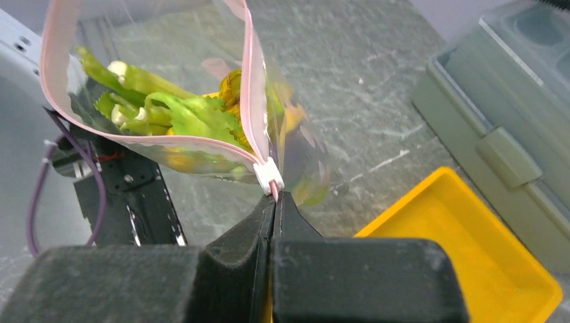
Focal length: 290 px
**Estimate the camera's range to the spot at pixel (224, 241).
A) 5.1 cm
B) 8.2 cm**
B

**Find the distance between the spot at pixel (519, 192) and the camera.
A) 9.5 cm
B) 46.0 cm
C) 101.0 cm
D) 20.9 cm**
B

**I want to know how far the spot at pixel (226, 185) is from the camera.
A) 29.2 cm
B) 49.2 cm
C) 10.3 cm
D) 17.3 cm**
B

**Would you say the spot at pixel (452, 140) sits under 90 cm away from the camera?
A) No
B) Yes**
B

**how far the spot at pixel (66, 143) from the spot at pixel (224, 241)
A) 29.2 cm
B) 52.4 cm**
B

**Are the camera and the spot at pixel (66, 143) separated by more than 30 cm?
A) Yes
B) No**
A

